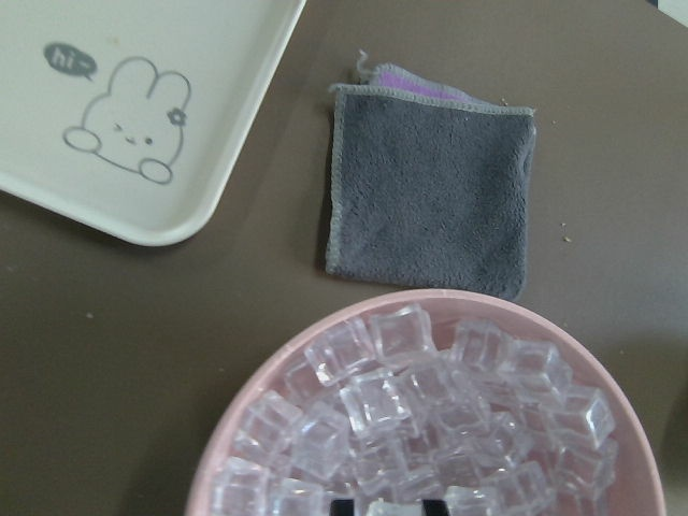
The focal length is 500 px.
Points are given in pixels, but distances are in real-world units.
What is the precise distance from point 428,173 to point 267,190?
10.3 cm

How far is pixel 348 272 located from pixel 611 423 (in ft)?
0.522

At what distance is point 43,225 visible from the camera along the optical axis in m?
0.289

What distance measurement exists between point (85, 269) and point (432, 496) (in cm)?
23.0

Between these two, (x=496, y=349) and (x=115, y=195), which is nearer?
(x=496, y=349)

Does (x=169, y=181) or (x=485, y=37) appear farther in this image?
(x=485, y=37)

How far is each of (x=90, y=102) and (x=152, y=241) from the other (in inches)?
3.72

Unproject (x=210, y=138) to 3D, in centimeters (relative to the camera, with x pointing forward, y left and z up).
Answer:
(30.9, 8.4, 7.4)

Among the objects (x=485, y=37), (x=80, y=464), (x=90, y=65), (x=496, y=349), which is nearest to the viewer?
(x=496, y=349)

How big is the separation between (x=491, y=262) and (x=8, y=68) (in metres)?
0.319

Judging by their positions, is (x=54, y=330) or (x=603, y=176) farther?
(x=603, y=176)

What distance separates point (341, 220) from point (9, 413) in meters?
0.216

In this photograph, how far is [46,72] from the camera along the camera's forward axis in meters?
0.301

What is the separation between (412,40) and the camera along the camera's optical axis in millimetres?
339

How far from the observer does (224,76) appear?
316 millimetres

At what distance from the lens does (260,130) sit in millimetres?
316

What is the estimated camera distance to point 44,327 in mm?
283

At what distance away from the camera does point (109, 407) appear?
0.282m

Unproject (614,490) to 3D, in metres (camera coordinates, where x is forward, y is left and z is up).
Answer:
(0.243, -0.132, -0.115)

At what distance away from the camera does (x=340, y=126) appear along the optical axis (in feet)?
1.044

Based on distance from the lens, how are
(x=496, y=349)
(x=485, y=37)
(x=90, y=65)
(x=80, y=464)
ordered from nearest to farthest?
1. (x=496, y=349)
2. (x=80, y=464)
3. (x=90, y=65)
4. (x=485, y=37)

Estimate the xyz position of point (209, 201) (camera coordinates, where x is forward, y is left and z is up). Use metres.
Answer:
(0.302, 0.083, 0.033)

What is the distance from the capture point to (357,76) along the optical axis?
1.079 ft
